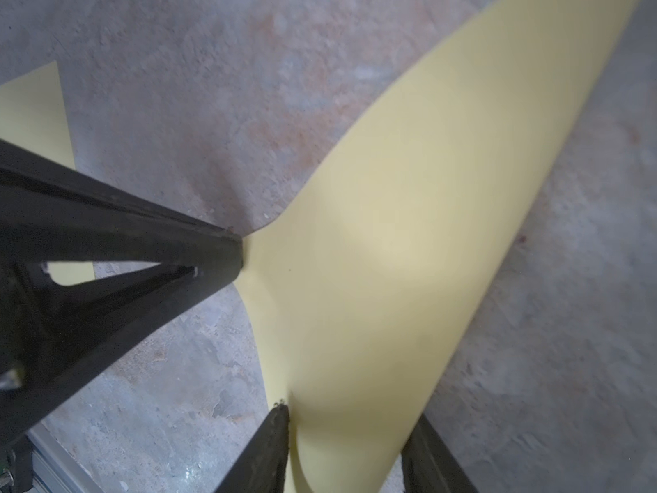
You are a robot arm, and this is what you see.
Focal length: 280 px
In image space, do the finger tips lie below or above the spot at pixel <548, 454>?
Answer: above
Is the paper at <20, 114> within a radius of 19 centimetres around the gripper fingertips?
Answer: no
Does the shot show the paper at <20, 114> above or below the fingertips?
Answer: above
